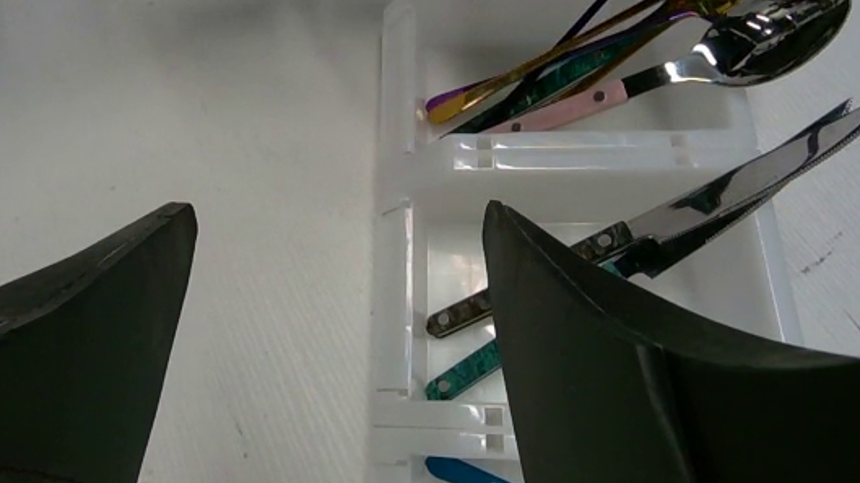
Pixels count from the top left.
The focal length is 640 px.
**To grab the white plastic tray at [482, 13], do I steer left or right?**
right

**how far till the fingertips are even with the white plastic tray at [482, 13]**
225 mm

